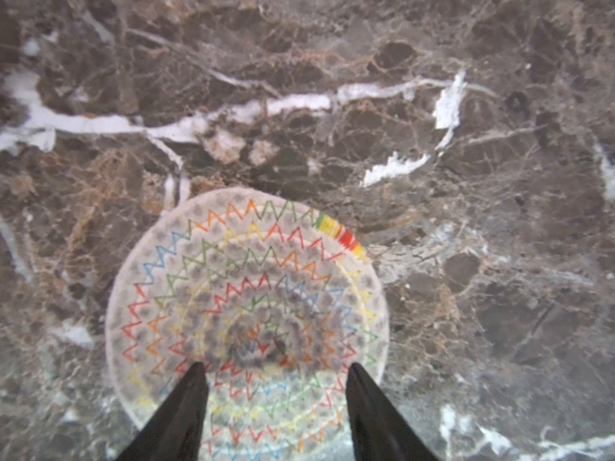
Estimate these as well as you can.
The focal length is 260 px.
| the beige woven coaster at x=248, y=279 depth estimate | 9.3cm |
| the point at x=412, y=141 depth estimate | 10.9cm |
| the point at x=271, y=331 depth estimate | 9.7cm |
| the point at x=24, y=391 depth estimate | 8.3cm |
